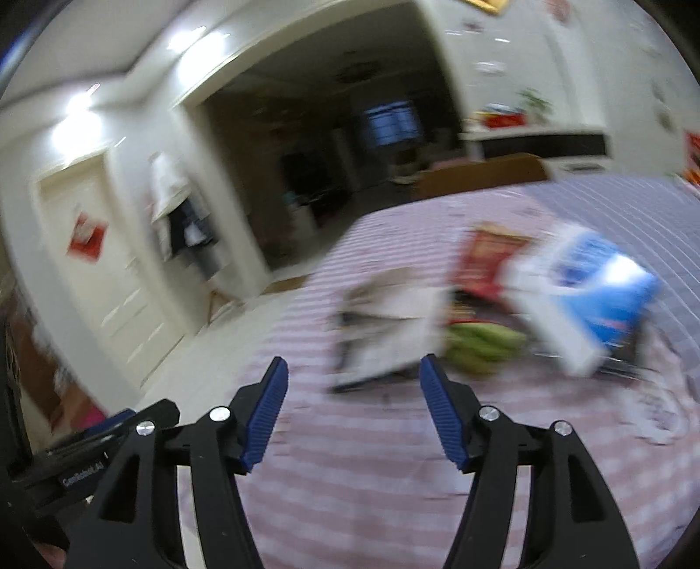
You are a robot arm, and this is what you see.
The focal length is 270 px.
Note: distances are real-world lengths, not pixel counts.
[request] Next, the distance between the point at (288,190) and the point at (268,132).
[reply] 3.3 ft
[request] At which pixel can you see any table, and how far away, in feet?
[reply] (372,459), 0.6 ft
